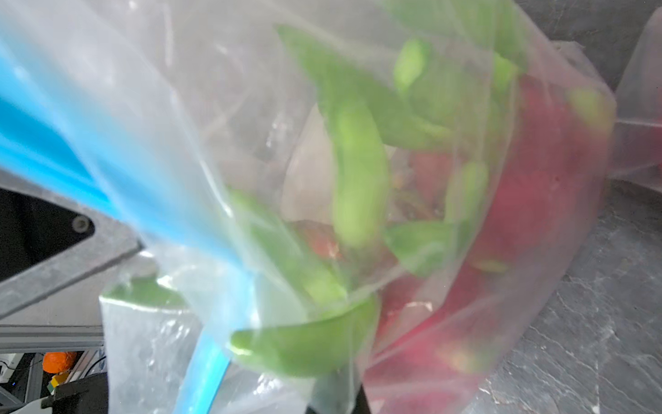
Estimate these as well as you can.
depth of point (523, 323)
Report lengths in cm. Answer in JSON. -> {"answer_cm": 21.3}
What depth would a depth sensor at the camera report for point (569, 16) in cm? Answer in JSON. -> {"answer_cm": 24.3}
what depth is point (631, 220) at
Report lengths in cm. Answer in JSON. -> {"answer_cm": 18.9}
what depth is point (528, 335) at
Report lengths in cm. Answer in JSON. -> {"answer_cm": 21.2}
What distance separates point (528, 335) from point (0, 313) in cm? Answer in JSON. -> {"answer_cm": 27.3}
